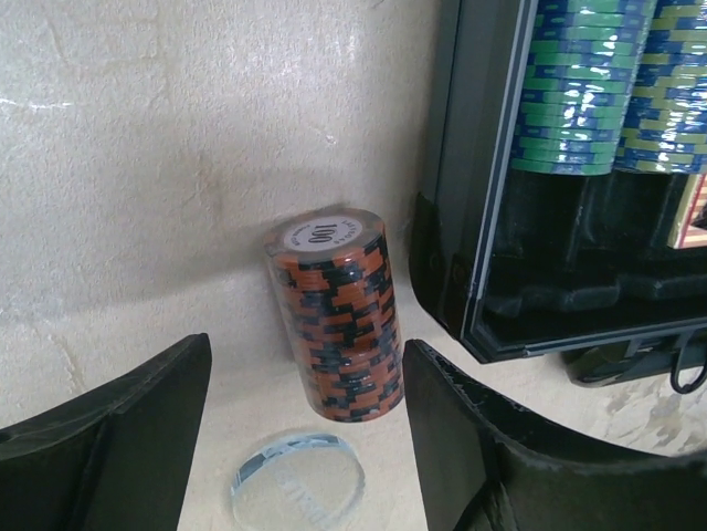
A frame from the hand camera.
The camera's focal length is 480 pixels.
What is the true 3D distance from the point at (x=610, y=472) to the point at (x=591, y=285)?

15.4cm

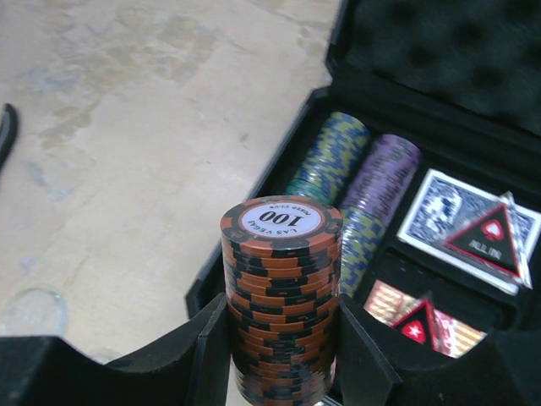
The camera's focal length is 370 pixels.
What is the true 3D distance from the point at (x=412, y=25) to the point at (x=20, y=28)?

46.1cm

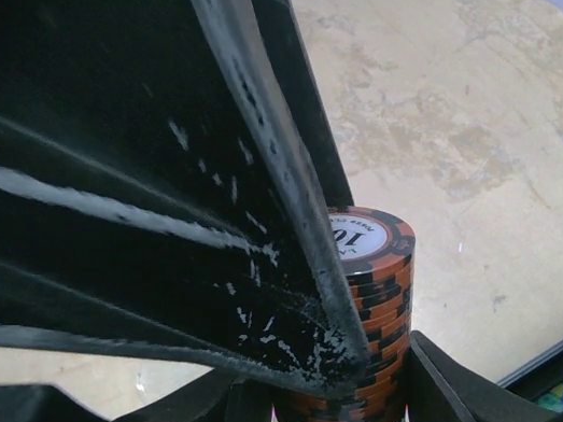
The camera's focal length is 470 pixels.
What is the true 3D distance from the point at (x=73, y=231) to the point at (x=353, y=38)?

54.7cm

